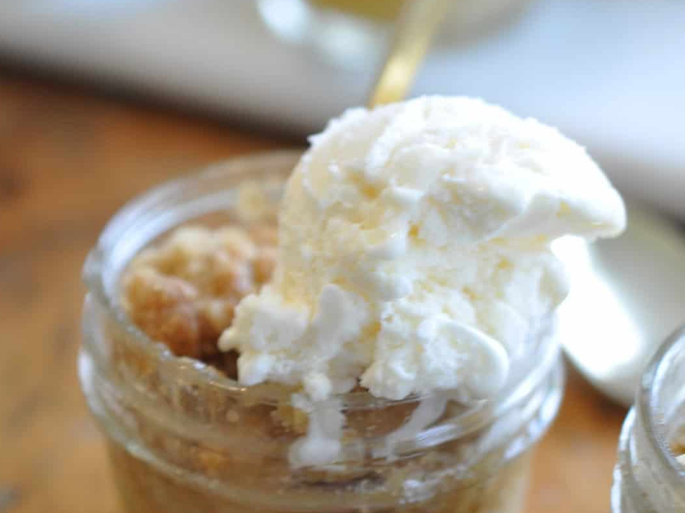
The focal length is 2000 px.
> Quick question, how long is the jar rim seen at (273,391), in mm? A rough figure will do. Return JSON.
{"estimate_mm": 67}
> Looking at the picture, what's the actual width of the whipped cream scoop seen at (419,251), in mm? A rough figure will do. Return JSON.
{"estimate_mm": 57}
